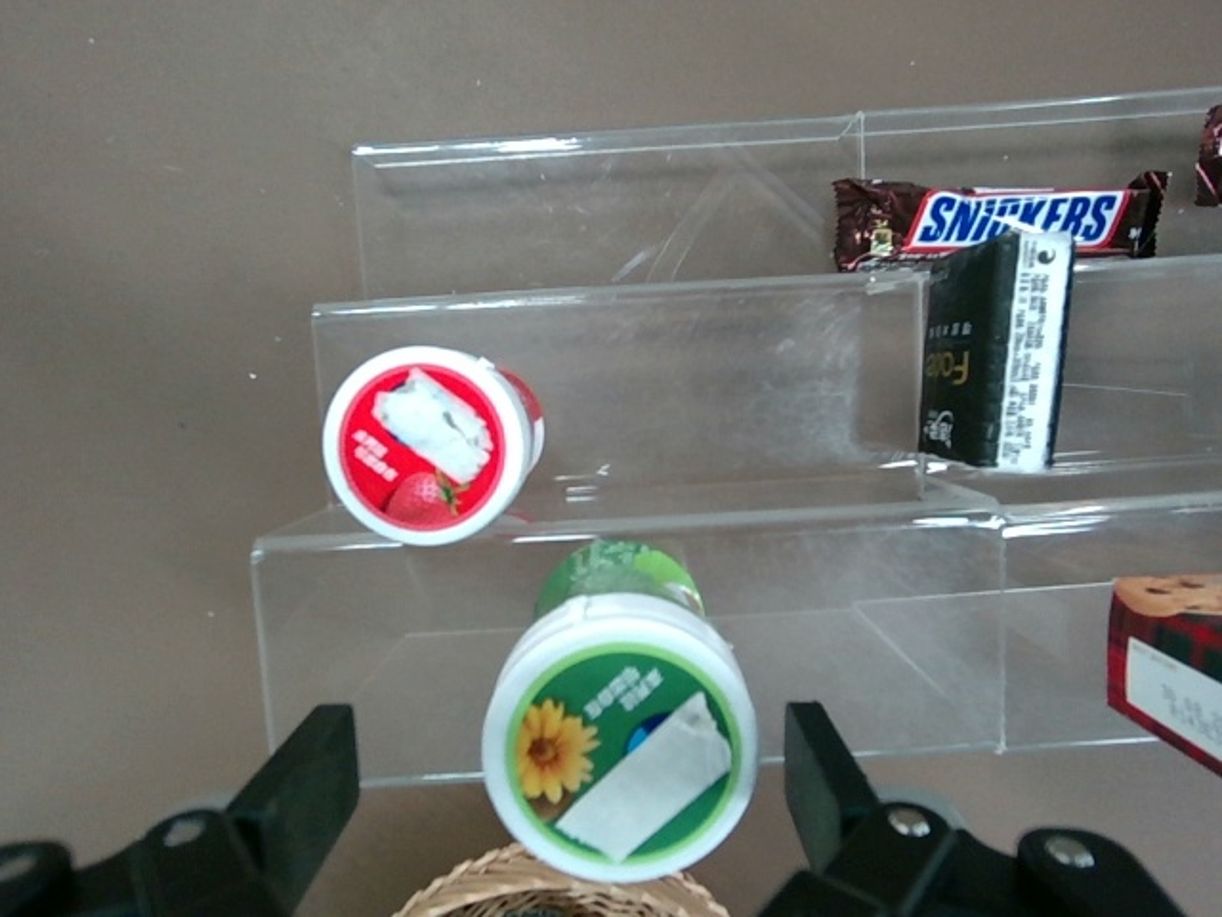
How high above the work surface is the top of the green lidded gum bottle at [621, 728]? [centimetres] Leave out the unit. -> 23.4
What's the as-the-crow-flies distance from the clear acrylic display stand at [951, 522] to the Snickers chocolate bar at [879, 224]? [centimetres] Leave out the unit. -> 15.6
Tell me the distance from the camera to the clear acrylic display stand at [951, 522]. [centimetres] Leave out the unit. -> 23.3
